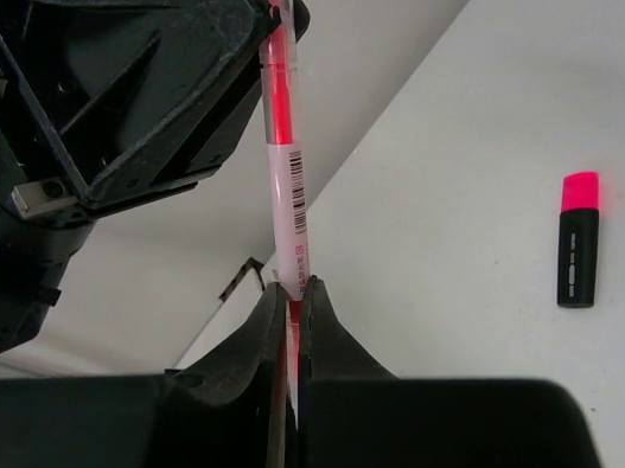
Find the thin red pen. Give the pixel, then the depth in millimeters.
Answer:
[279,120], 126 millimeters

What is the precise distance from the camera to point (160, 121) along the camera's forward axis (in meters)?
0.134

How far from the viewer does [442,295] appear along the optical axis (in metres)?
0.424

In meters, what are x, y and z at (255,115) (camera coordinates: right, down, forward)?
(-0.078, -0.163, 0.644)

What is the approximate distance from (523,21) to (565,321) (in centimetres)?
35.0

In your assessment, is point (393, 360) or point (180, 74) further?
point (393, 360)

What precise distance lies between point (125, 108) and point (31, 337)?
0.198 m

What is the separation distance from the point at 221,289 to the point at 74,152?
2.097 feet

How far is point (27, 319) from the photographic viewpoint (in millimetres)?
259

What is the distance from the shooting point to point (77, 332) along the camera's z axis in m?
0.737

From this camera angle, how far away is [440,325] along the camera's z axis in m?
0.410

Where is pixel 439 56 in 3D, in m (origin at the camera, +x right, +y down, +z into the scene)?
(0.166, -0.233, 0.607)

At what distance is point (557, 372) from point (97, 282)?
2.052ft

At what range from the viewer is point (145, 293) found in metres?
0.737

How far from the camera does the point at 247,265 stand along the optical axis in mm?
759

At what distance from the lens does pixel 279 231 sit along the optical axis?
135 millimetres

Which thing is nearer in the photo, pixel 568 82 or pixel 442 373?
pixel 442 373

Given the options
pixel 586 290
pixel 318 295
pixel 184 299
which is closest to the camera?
pixel 318 295
